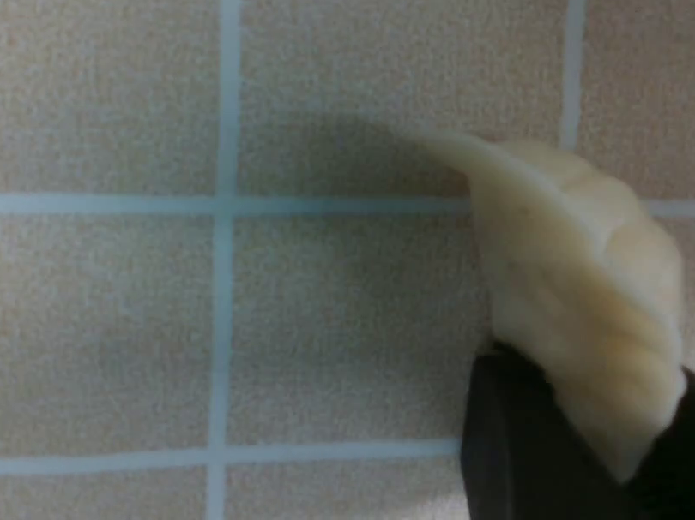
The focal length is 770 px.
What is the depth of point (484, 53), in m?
0.111
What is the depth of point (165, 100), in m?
0.105
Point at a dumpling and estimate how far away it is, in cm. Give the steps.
Pixel: (583, 261)
Edge pixels: (451, 131), (679, 399)
Apparent span = sqrt((679 - 451)**2 + (399 - 131)**2) = 352 px
Real span ~ 4.6 cm
Distance from the camera = focal length * real span / apparent span = 770 * 4.6 / 352 = 10.1 cm
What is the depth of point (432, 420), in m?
0.124
